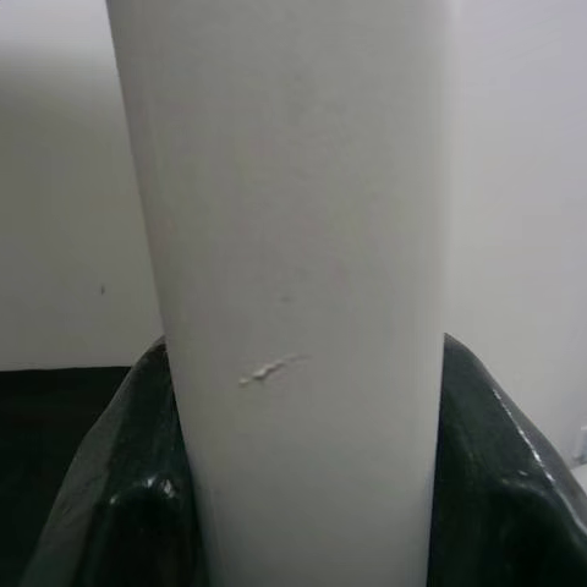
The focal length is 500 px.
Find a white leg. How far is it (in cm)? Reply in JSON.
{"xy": [287, 116], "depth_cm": 5.3}
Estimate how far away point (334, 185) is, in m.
0.054
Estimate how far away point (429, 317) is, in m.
0.057
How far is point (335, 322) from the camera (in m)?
0.056
